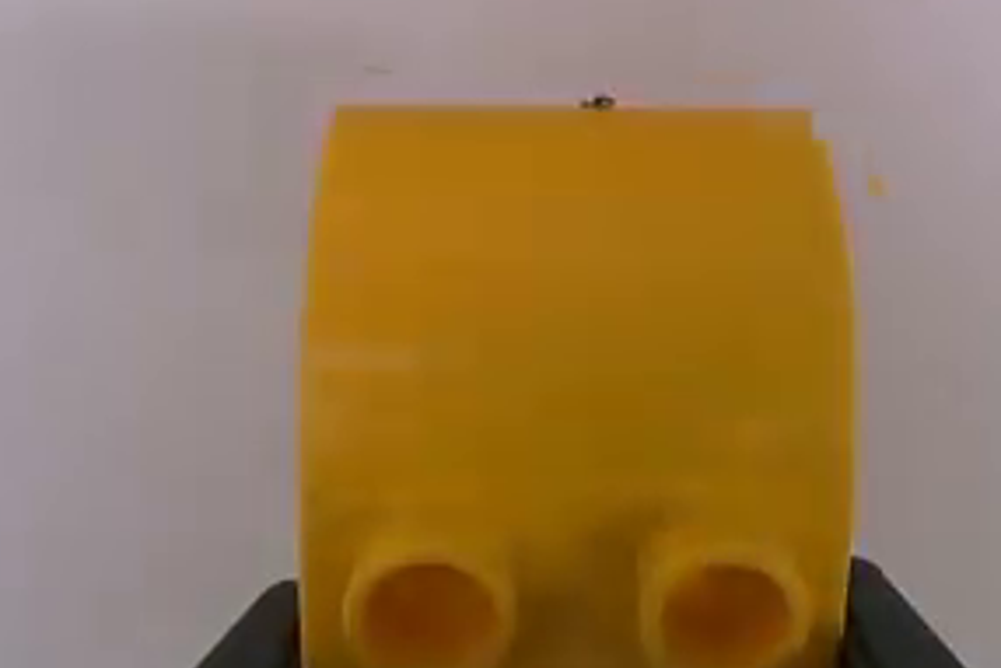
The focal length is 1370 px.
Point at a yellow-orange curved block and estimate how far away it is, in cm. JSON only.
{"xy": [575, 382], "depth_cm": 7.8}
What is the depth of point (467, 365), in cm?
7.8
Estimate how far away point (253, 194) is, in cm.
13.4
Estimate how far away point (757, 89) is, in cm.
12.7
